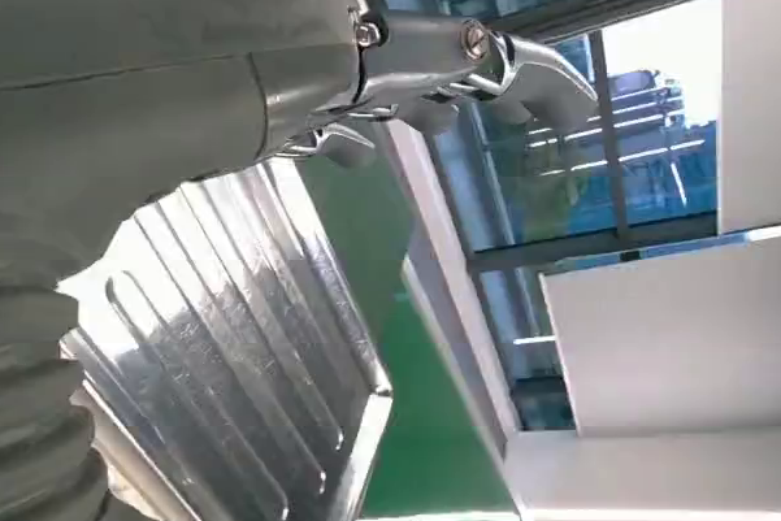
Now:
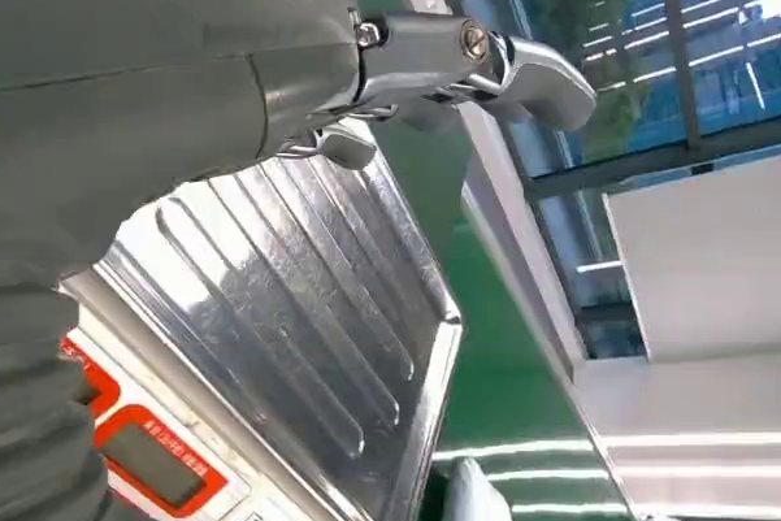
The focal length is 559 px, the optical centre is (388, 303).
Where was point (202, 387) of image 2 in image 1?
[131, 452]
